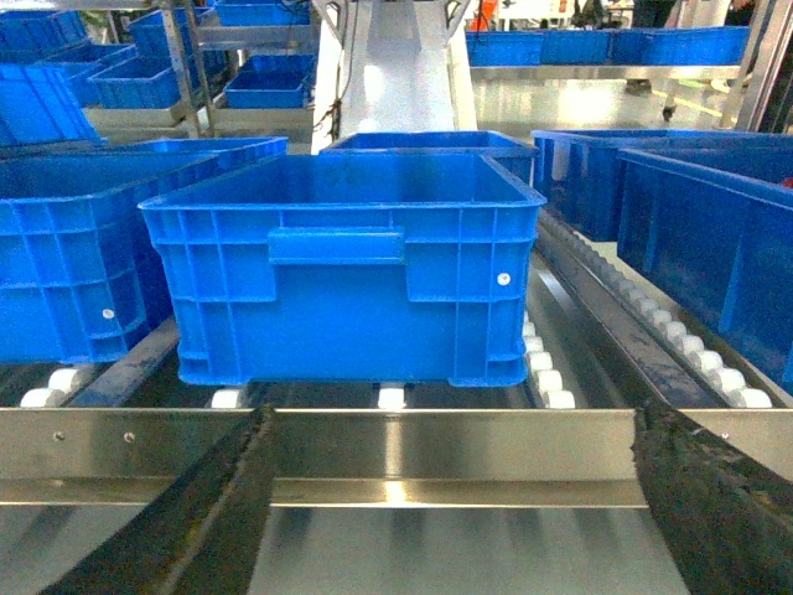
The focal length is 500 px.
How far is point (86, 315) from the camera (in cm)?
46.7
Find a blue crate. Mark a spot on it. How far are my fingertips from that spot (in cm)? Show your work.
Where the fingertips would meet: pixel (446, 421), depth ≈ 10.1 cm
Blue crate: pixel (326, 267), depth ≈ 39.5 cm
Ahead = object depth − fingertip depth = 39.5 − 10.1 = 29.4 cm
Right of the fingertips ≈ -6.9 cm
Down from the fingertips ≈ -5.6 cm
Straight-line distance = √(ahead² + right² + down²) = √(29.4² + (-6.9)² + (-5.6)²) = 30.7 cm
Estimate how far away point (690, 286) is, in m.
0.59
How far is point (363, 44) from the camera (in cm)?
131.8
